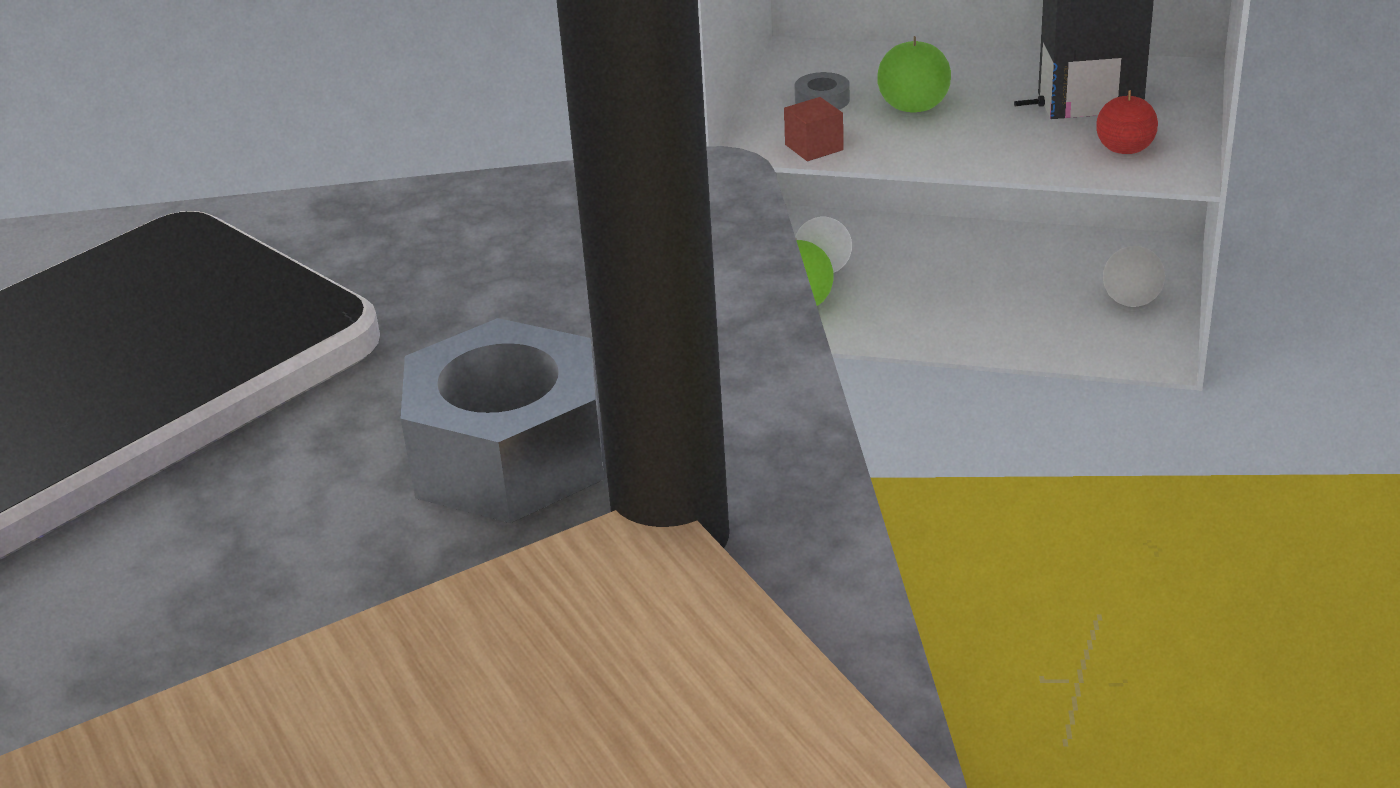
What's the depth to the spot at pixel [153, 119]? (Unit: centimeters) Answer: 258.3
What's the depth to the spot at pixel [1126, 426]? (Unit: centimeters) Answer: 188.2
What's the depth to the spot at pixel [421, 627]? (Unit: centimeters) Answer: 27.4
What's the depth to the nut at [505, 445]? (Unit: centimeters) Answer: 29.8
